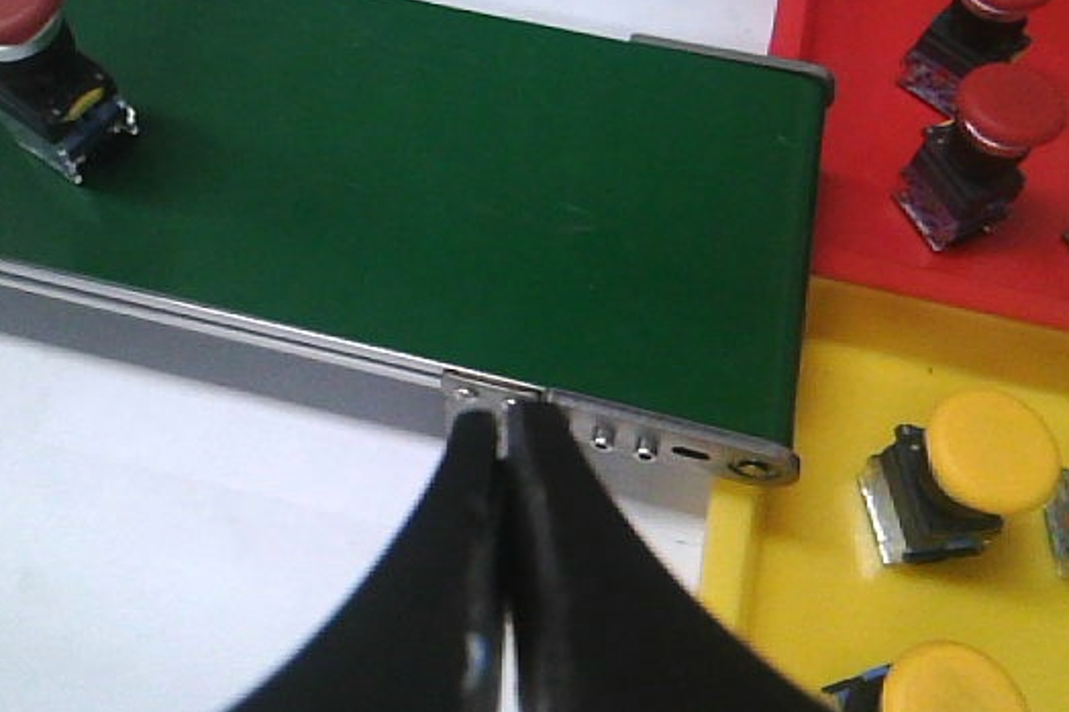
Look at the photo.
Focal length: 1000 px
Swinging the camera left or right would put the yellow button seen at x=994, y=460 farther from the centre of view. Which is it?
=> left
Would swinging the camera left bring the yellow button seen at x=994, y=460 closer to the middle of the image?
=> no
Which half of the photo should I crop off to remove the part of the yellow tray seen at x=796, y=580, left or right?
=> right
